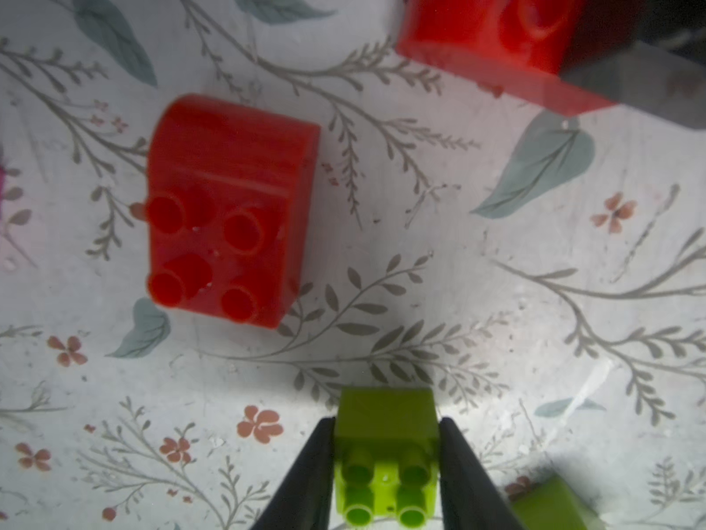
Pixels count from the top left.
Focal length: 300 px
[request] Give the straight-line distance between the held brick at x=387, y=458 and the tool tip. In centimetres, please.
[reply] 1.1 centimetres
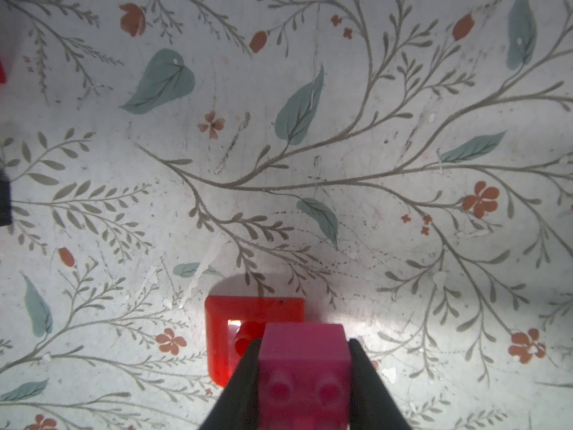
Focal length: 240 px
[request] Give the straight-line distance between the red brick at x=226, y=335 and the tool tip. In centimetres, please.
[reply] 3.7 centimetres
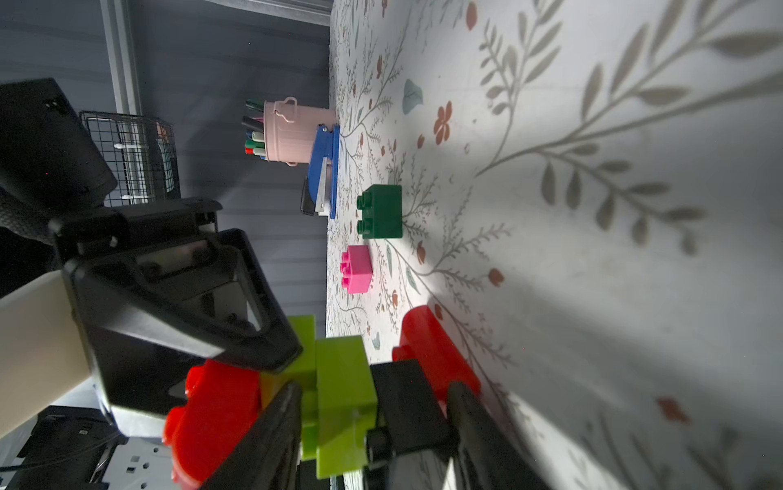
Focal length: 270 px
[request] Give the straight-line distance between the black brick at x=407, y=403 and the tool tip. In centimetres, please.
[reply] 1.3 centimetres
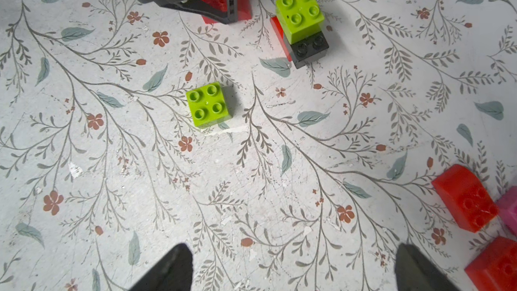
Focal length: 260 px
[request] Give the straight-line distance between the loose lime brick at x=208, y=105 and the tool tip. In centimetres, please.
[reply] 17.1 centimetres
